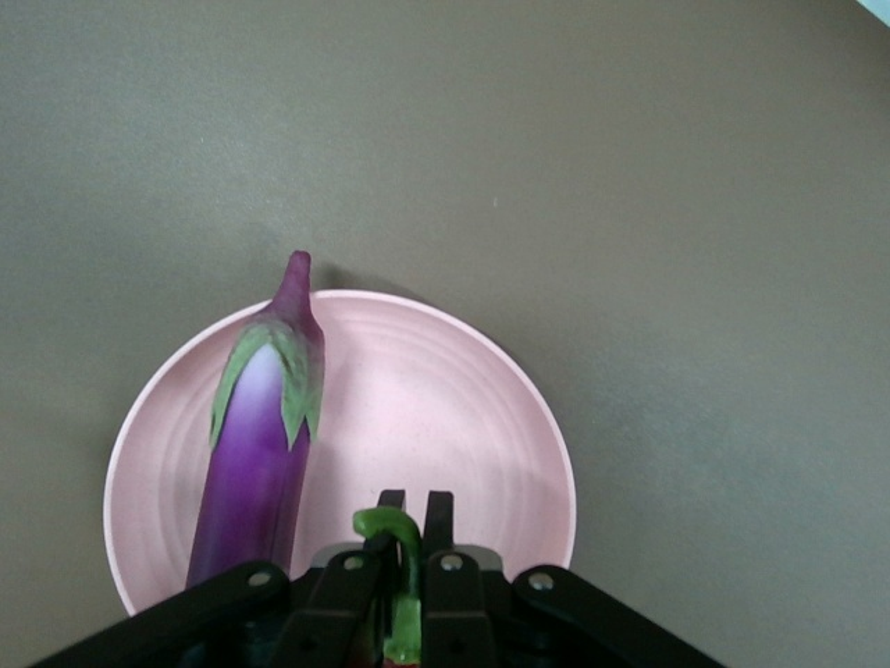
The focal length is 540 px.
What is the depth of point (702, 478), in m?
0.27
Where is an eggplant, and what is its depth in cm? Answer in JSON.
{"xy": [260, 452], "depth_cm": 18.9}
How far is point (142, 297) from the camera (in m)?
0.24
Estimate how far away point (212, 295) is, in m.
0.24
